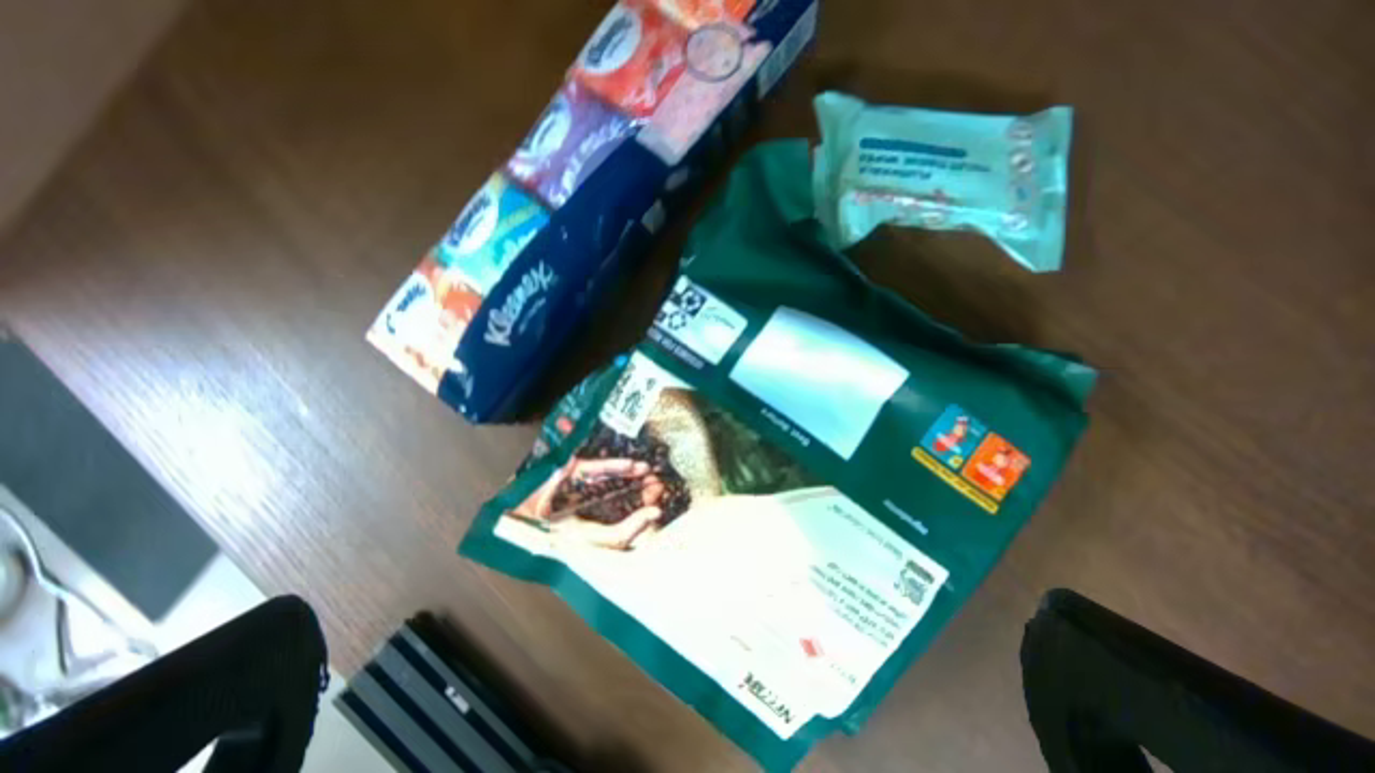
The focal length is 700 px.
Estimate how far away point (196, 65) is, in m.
0.414
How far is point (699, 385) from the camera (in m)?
0.276
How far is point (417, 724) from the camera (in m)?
0.358
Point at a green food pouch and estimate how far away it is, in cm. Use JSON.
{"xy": [765, 505], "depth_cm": 28.0}
